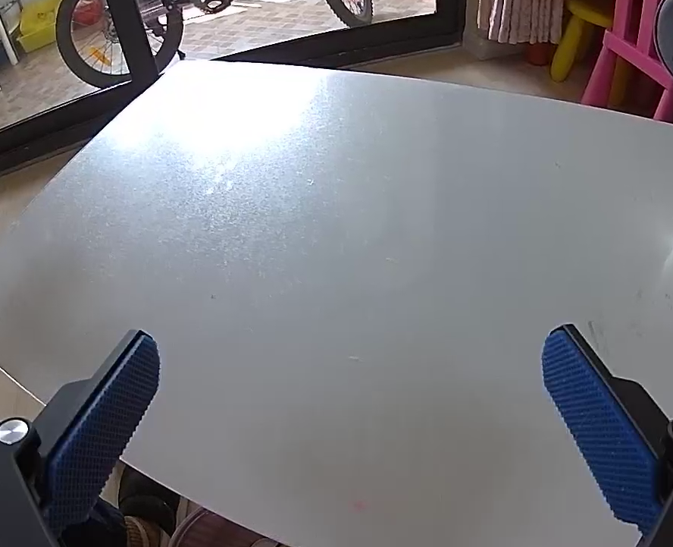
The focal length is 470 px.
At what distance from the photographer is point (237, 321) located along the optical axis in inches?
14.56

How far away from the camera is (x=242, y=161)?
1.629 ft

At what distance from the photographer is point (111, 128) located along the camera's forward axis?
58.0cm

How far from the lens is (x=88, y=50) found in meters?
1.404

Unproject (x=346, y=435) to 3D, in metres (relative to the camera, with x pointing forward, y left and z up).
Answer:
(0.303, -0.006, -0.110)

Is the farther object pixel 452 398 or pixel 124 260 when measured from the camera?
pixel 124 260

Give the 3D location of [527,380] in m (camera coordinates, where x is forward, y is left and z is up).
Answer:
(0.308, -0.134, -0.080)

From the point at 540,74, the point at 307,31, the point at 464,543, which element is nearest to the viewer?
the point at 464,543

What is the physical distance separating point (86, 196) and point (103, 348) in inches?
8.84

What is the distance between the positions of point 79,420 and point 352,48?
159.1 centimetres

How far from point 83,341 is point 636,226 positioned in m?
0.516

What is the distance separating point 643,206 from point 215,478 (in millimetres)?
447

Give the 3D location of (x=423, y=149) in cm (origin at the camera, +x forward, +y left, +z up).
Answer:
(47.6, -9.2, 13.0)

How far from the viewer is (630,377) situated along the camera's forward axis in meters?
0.293

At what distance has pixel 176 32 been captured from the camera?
57.19 inches

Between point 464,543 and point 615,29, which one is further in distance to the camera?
point 615,29

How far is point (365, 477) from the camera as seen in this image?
0.283 meters

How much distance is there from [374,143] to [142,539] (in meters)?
0.619

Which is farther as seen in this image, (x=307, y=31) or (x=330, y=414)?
(x=307, y=31)

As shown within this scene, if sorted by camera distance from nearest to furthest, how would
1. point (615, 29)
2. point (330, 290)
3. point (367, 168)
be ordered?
point (330, 290) → point (367, 168) → point (615, 29)

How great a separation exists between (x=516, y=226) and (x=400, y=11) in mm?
1728

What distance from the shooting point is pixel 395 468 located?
28.4 centimetres

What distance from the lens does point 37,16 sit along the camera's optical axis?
211.9cm
